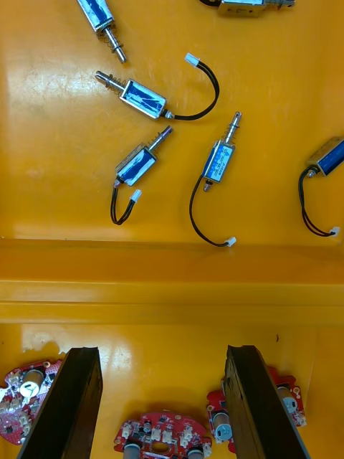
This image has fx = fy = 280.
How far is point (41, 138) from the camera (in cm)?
21.2
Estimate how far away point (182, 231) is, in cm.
23.3
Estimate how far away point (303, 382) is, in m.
0.271
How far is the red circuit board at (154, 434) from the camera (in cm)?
27.0
